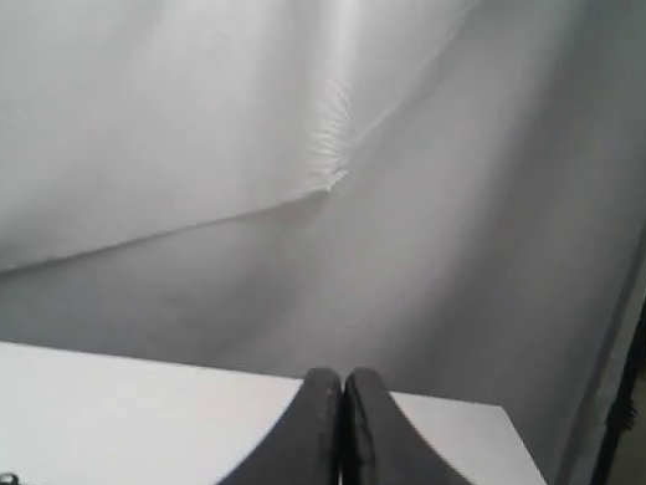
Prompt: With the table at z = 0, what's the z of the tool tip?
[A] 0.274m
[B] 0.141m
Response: [A]

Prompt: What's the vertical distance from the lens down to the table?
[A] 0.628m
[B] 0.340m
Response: [B]

